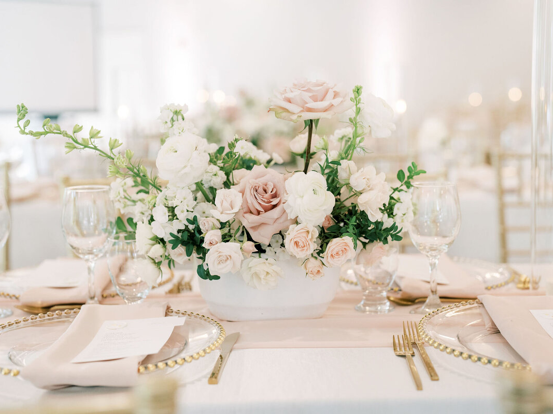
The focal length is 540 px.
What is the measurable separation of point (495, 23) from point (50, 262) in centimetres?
574

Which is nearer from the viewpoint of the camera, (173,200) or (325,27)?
(173,200)

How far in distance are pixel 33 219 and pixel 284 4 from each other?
4.40m

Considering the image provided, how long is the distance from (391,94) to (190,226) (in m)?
5.51

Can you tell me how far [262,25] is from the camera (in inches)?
240

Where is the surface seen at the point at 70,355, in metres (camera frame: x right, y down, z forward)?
(-0.25, 0.18, 0.66)

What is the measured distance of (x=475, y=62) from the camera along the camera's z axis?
228 inches

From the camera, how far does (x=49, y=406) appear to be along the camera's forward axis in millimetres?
400

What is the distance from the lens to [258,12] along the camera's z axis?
240 inches

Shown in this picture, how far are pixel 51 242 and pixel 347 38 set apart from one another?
4439 millimetres

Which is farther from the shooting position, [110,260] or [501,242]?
[501,242]

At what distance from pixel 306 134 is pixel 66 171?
2879 millimetres

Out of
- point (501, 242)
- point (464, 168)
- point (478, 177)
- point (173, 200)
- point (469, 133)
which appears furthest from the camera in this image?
point (469, 133)

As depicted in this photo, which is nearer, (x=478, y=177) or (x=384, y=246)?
(x=384, y=246)

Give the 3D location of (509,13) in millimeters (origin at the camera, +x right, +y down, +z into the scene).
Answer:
(2475, -2064, 5744)

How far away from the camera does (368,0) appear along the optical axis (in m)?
5.96

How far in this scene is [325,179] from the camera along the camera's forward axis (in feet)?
2.68

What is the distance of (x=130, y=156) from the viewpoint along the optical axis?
2.78 feet

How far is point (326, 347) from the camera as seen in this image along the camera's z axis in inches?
29.6

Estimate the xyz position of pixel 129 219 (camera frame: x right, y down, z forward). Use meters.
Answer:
(-0.26, 0.02, 0.96)

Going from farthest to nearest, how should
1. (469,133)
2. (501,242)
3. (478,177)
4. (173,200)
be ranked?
(469,133), (478,177), (501,242), (173,200)

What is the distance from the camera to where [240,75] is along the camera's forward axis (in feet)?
20.3

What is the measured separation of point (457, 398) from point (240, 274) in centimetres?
37
